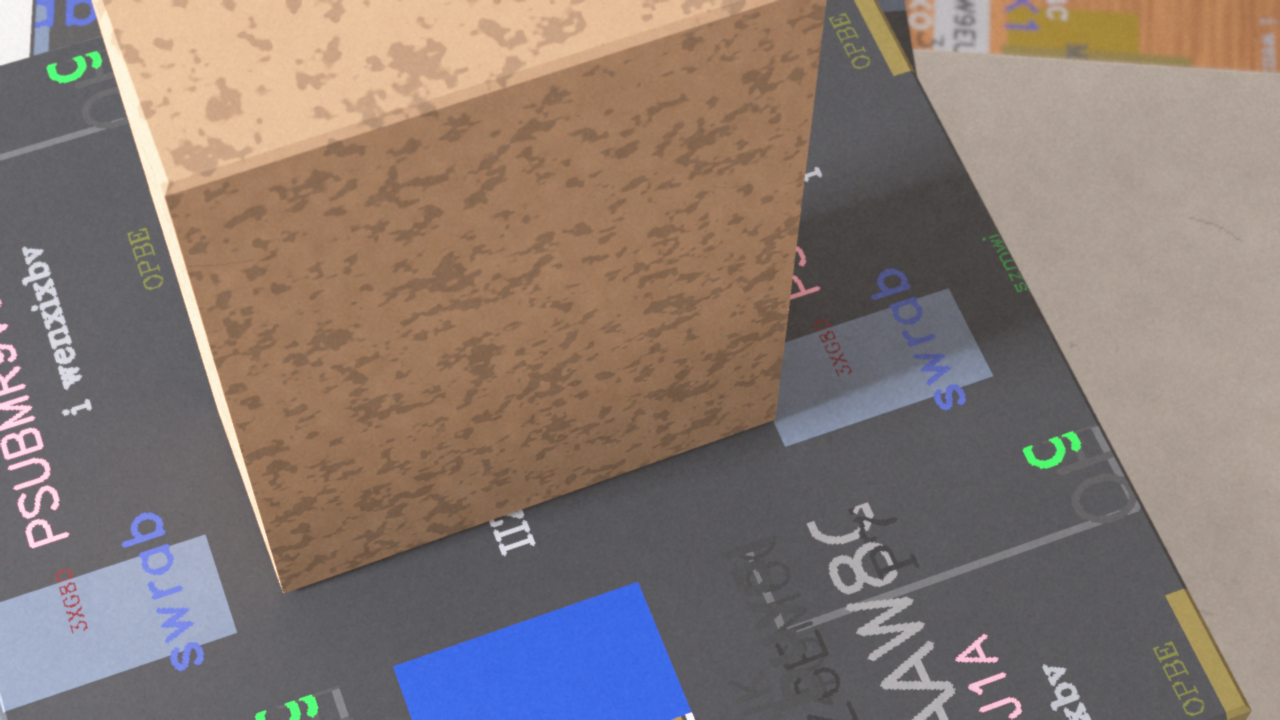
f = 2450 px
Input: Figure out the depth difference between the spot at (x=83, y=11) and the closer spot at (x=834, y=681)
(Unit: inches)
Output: Just about 3.6 in.
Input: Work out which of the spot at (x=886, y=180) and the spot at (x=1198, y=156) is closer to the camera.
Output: the spot at (x=886, y=180)
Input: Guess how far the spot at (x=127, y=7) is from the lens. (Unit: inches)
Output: Approximately 9.5 in.
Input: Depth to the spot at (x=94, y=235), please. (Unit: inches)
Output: Somewhere near 13.4 in.
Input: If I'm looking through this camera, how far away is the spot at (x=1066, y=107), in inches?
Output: Its depth is about 17.0 in.
